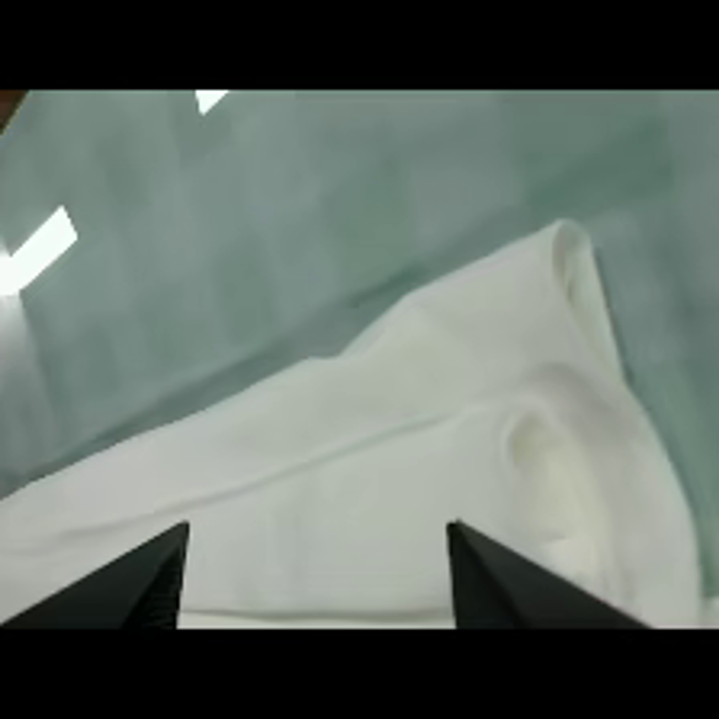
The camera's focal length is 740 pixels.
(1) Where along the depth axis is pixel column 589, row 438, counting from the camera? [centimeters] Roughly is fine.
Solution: It's about 21 centimeters away.
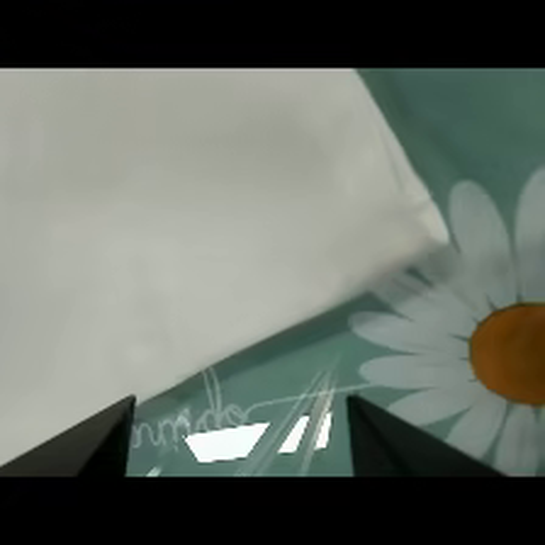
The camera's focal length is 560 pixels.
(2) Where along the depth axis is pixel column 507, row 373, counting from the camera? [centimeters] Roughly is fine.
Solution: It's about 19 centimeters away.
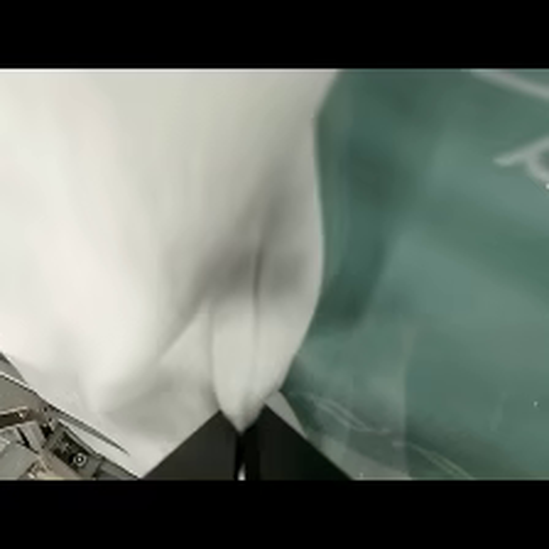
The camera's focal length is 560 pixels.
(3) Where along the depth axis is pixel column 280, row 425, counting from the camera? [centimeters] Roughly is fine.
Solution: It's about 17 centimeters away.
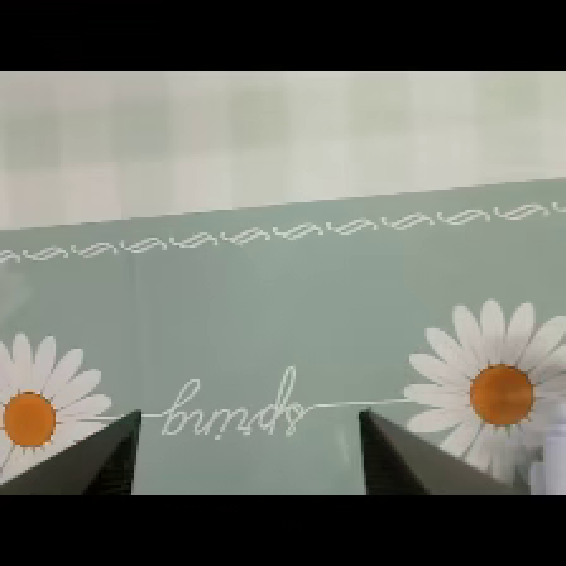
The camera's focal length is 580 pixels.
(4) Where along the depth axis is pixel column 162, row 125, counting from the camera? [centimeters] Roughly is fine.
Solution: It's about 40 centimeters away.
